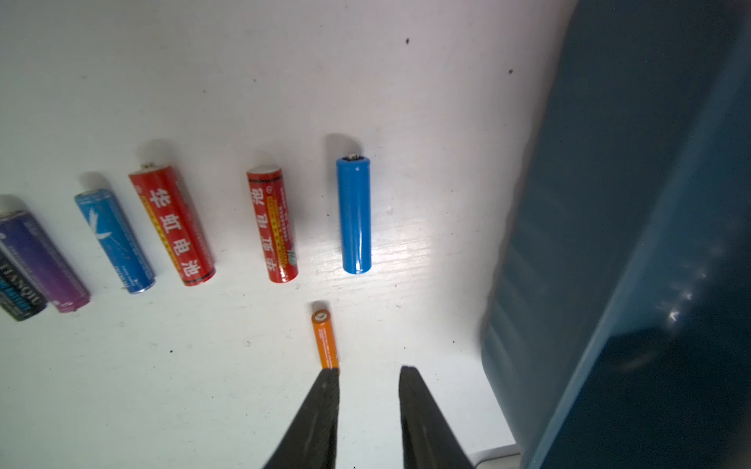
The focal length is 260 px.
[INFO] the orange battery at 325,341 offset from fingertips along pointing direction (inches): 1.5
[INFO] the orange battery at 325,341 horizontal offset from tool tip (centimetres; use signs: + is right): -2.5
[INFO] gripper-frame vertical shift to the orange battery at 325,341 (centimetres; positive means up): -2.4
